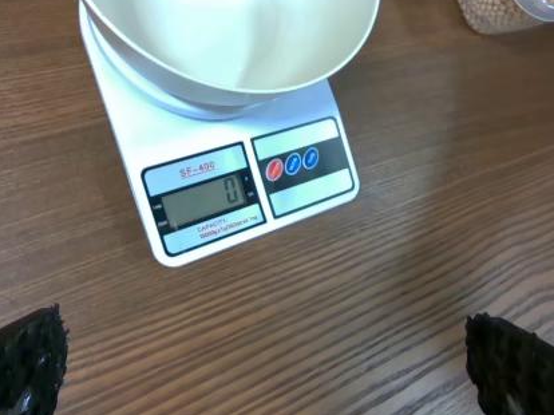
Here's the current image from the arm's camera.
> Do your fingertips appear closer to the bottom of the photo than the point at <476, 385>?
no
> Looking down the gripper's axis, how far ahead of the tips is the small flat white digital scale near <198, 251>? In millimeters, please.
149 mm
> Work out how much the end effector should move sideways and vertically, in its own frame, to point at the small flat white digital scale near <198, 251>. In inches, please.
left 1.9 in / down 3.3 in
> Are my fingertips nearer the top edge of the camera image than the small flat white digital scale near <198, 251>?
no
